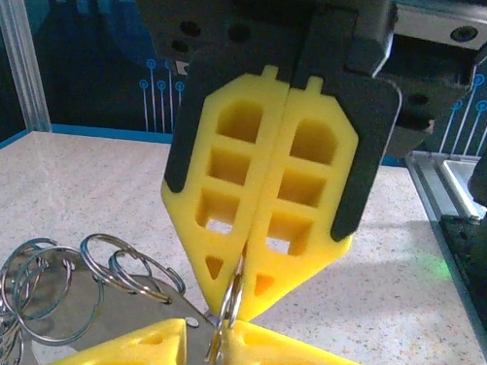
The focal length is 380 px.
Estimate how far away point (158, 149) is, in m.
0.675
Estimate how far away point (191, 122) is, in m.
0.097
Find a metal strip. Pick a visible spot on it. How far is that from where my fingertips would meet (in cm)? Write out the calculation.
Where the fingertips would meet: at (203, 339), depth ≈ 9.3 cm
Metal strip: at (35, 118), depth ≈ 80.8 cm
Forward = object depth - fingertip depth = 80.8 - 9.3 = 71.5 cm
Right of the fingertips ≈ -35.0 cm
Down from the fingertips ≈ -20.9 cm
Straight-line distance = √(forward² + right² + down²) = √(71.5² + (-35.0)² + (-20.9)²) = 82.3 cm
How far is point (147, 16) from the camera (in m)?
0.114
